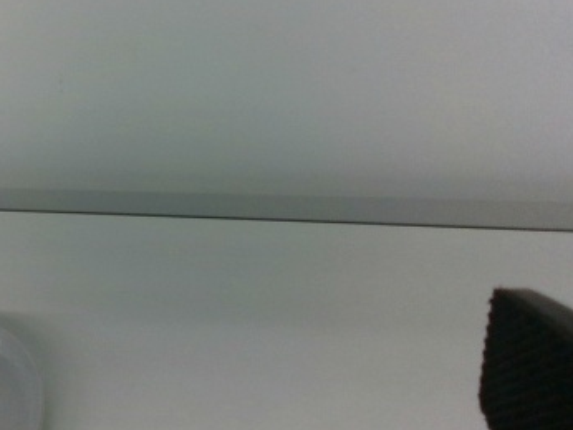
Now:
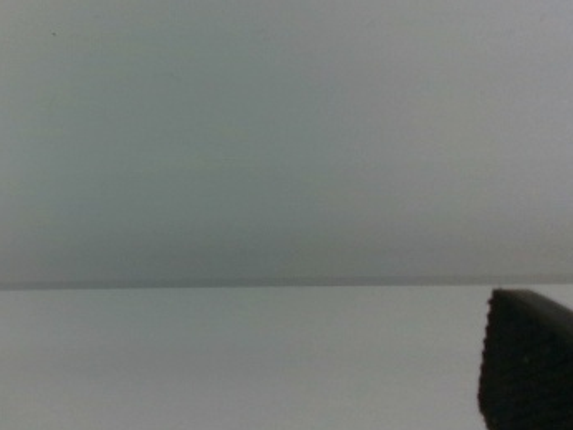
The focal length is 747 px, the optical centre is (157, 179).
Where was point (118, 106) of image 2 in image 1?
[212, 46]
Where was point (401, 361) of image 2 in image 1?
[472, 309]
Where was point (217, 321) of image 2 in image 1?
[305, 254]
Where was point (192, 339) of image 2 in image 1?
[283, 276]
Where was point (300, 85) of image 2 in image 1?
[399, 25]
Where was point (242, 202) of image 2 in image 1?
[332, 128]
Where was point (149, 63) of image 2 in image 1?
[244, 7]
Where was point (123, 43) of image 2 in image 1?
out of view
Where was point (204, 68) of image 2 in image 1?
[300, 11]
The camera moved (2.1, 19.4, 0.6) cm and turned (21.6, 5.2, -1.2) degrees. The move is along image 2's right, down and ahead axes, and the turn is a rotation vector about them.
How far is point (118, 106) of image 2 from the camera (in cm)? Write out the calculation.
Match in image 1: (212, 46)
Lens distortion: small
Without the rotation = (212, 46) rotated by (-21.6, -5.2, 1.2) degrees = (143, 332)
Parallax in y = 332 − 106 = 226 px
Pixels from centre = 332 − 179 = 153 px
Depth = (focal length × move down − pixels from centre × move ahead) / parallax = (747 × 19.4 − 153 × 0.6) / 226 = (14491.8 − 91.8) / 226 = 14400 / 226 = 63.7 cm
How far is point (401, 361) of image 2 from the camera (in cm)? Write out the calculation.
Match in image 1: (472, 309)
Lens distortion: small
Without the rotation = (472, 309) rotated by (-21.6, -5.2, 1.2) degrees = (429, 632)
Parallax in y = 632 − 361 = 271 px
Pixels from centre = 632 − 179 = 453 px
Depth = (focal length × move down − pixels from centre × move ahead) / parallax = (747 × 19.4 − 453 × 0.6) / 271 = (14491.8 − 271.8) / 271 = 14220 / 271 = 52.5 cm
